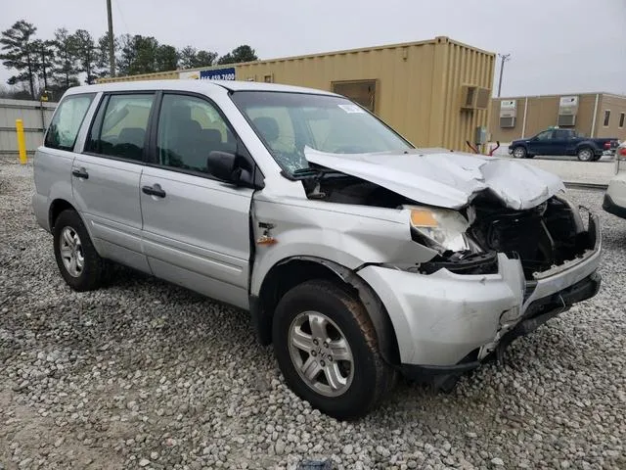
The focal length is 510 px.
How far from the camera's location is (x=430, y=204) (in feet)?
8.20

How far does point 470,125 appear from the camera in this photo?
31.2 feet

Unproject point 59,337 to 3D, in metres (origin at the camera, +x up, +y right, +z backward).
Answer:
(-0.75, -1.86, -3.74)

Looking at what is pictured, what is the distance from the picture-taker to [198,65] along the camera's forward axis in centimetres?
4769

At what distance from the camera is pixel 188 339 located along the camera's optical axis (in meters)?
3.72

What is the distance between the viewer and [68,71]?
163 feet

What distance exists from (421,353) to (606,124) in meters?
47.0

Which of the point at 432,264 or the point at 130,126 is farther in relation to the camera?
the point at 130,126

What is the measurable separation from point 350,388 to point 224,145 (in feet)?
5.47

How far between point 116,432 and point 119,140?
2274 mm

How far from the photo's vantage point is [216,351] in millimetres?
3543

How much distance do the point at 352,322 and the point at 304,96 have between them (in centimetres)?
203

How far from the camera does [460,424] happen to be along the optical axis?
9.04 feet

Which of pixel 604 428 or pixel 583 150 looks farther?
pixel 583 150

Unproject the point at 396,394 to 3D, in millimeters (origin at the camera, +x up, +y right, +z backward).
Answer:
(-941, 495, -3023)

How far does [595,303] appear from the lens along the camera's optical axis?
4.47 metres

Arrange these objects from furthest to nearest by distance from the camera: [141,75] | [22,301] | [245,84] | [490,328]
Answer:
[141,75] → [22,301] → [245,84] → [490,328]

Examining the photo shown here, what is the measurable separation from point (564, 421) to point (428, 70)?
6.85 meters

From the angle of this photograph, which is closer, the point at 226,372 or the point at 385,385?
the point at 385,385

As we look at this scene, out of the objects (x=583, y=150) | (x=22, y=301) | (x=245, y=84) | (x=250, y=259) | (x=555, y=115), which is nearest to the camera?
(x=250, y=259)

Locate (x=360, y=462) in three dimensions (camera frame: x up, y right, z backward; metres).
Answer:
(-1.08, 0.23, -2.44)

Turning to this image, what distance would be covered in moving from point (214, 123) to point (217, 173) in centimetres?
57

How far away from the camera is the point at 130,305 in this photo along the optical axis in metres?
4.31
